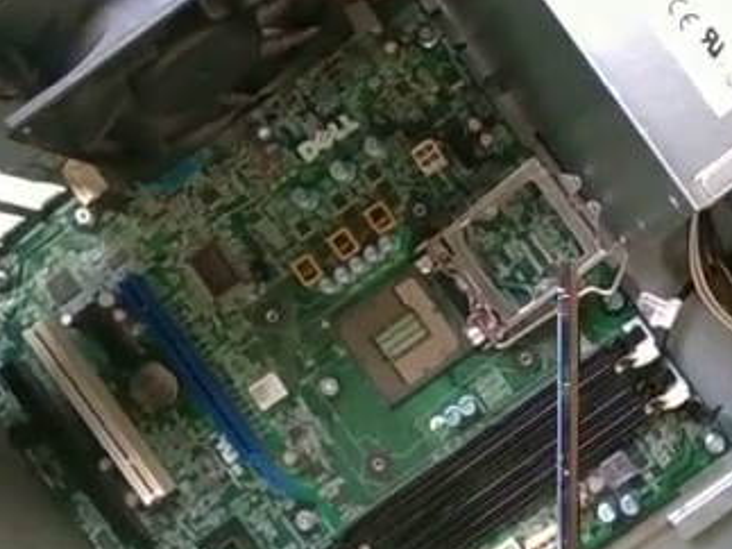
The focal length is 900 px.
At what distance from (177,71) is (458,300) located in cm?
14.5

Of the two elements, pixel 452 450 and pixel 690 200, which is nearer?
pixel 690 200

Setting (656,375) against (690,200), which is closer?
(690,200)

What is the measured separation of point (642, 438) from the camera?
353mm

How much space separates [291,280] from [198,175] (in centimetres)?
5.8

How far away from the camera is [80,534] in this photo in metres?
0.39

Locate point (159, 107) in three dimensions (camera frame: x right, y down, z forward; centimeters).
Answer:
(-6.2, -5.0, 29.1)

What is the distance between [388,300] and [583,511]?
0.12 m

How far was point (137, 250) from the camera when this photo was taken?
0.39 metres

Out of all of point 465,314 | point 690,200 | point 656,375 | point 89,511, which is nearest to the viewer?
point 690,200

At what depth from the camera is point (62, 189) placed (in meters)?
0.39

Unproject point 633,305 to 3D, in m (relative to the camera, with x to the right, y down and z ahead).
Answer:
(0.109, 0.012, 0.356)

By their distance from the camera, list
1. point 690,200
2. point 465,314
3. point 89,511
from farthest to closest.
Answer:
point 89,511
point 465,314
point 690,200

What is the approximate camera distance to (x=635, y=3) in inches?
8.76

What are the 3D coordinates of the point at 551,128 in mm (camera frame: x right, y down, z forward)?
(69, -54, 330)

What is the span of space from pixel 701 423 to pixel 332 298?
0.16 meters

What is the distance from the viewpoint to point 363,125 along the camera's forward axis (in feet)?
1.24

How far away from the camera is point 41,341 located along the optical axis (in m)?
0.39

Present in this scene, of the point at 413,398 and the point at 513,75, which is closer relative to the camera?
the point at 513,75

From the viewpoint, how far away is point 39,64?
25.3 centimetres

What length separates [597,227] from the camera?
33.5 centimetres

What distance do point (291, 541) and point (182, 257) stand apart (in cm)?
12.6

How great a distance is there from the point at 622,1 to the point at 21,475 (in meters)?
0.30
